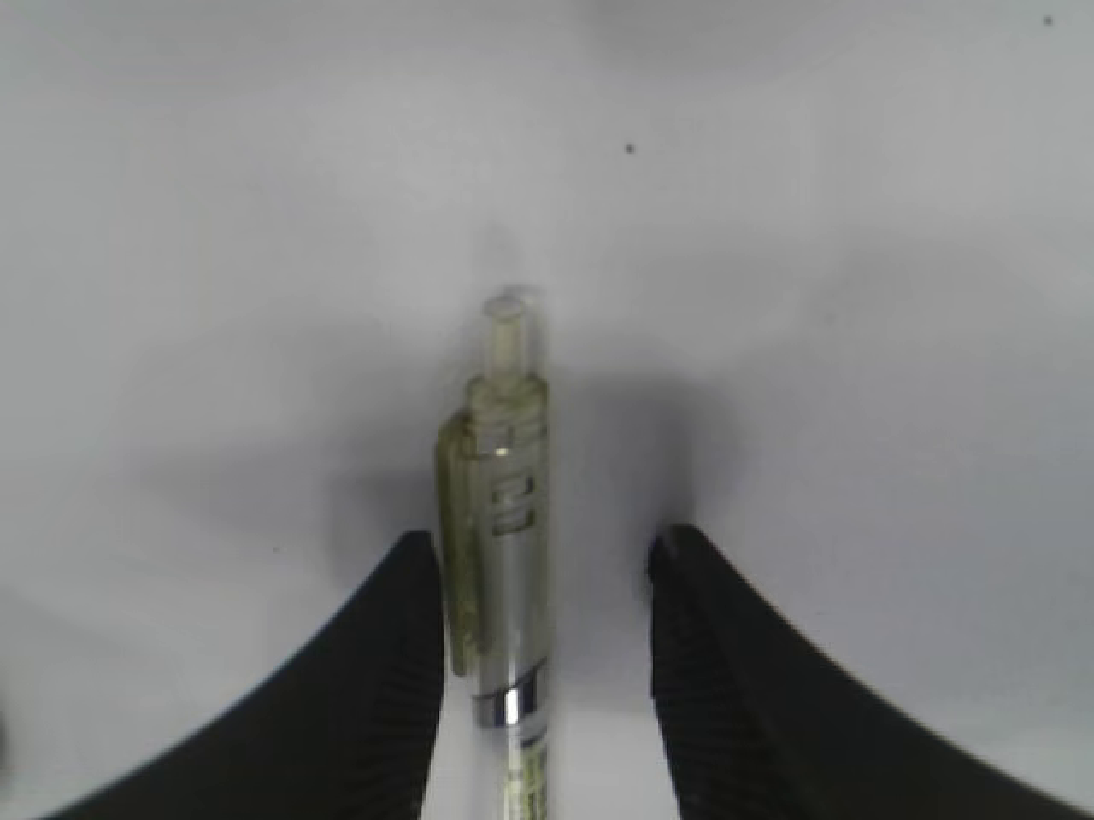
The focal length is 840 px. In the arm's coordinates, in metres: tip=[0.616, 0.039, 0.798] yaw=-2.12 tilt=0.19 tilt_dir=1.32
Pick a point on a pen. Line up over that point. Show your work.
Pen: at (503, 564)
Going straight down, the gripper lands at: (542, 553)
Error right in the image ≈ -0.004 m
Error up in the image ≈ 0.003 m
Image right, in the arm's axes = (cos(yaw), sin(yaw)) = (cos(-2.12), sin(-2.12)) = (-0.522, -0.853)
Image up, in the arm's axes = (-sin(yaw), cos(yaw)) = (0.853, -0.522)
Move = error right × image right + error up × image up = -0.004 × (-0.522, -0.853) + 0.003 × (0.853, -0.522) = (0.005, 0.002) m
Target = tip + move = (0.616, 0.039) + (0.005, 0.002) = (0.621, 0.041) m
Distance to move = √(0.005² + 0.002²) = 0.005 m
Lined up to begin with (within 0.02 m)? 0.005 < 0.02, so yes
